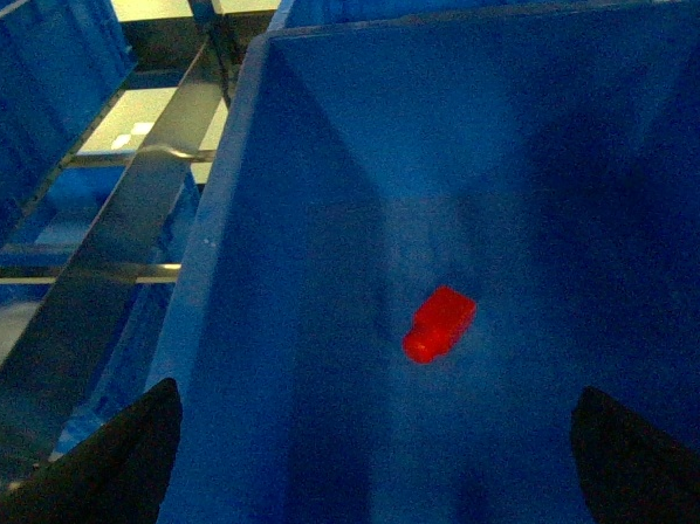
In 3D, how far are the fingertips from the shiny metal rail seen at (103, 294)? In cm, please. Just the number. 42.6
In 3D, how far are the fingertips from the small red block seen at (438, 324)? In cm, please. Just the number. 25.4
